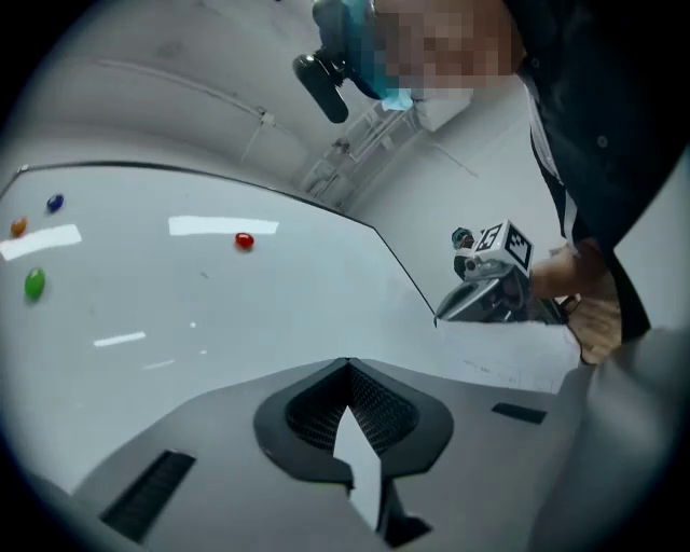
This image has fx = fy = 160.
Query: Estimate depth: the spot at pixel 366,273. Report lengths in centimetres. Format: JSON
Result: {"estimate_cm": 45.3}
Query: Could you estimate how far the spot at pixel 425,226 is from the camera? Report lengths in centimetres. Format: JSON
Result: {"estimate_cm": 204.6}
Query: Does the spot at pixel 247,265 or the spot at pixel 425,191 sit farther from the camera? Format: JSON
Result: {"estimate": "spot at pixel 425,191"}
